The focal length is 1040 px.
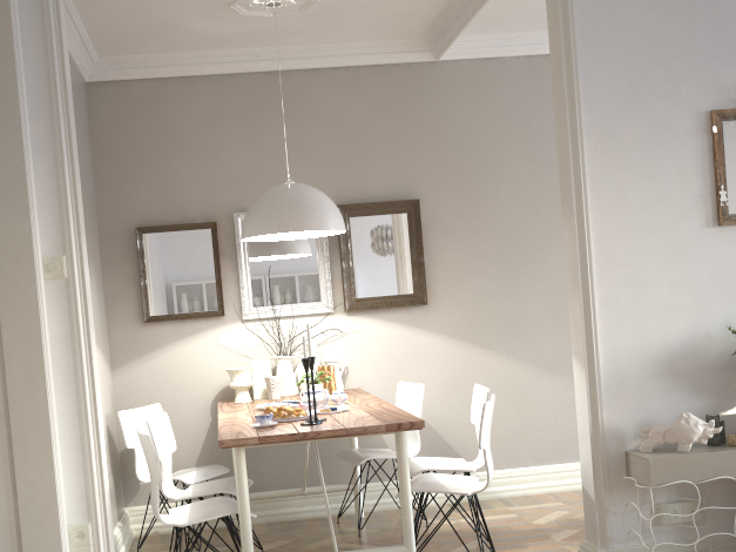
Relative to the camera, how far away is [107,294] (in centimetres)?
606

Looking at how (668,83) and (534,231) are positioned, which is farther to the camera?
(534,231)

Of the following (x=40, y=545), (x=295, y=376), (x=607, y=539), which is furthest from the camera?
(x=295, y=376)

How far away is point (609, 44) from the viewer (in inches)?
170

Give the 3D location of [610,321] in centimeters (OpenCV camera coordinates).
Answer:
(98, 19, 427)

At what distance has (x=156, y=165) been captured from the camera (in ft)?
20.1

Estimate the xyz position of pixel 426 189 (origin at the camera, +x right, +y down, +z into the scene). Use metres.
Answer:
(0.35, -0.52, 6.36)

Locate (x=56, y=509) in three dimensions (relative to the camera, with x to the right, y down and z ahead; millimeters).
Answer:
(-1159, 866, 3784)

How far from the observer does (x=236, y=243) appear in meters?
6.14

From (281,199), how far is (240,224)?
1147 millimetres

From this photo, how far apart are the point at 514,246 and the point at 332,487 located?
6.03 ft

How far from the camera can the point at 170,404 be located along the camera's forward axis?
6.08 meters

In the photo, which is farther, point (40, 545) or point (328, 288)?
point (328, 288)

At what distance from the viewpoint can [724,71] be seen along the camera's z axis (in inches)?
172

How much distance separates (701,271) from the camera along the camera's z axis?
14.2 feet

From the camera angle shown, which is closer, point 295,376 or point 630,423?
point 630,423

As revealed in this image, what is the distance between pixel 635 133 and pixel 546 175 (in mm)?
2157

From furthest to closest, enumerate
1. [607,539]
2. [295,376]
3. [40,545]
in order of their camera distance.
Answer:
[295,376] → [607,539] → [40,545]

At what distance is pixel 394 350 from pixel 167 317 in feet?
4.51

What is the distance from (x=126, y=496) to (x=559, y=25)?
3.62 metres

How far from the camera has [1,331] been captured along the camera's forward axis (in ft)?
12.4

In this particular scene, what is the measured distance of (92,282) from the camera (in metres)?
5.51

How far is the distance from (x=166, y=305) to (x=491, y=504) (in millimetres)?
2259
